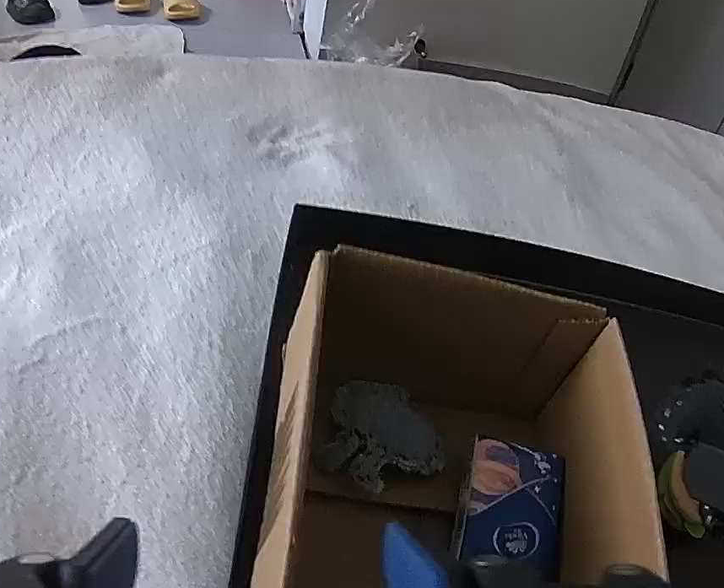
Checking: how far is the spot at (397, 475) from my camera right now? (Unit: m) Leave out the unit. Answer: 0.306
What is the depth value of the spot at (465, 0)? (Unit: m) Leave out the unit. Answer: 1.504
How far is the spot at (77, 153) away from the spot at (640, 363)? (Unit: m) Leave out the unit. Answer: 0.472
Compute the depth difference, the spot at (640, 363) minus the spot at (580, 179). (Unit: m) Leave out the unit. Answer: -0.176
